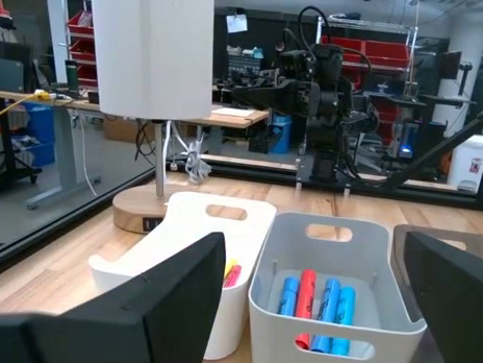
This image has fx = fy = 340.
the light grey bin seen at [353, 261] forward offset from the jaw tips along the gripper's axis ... 27.4 cm
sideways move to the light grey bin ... right 7.1 cm
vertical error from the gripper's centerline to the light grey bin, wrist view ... down 17.3 cm
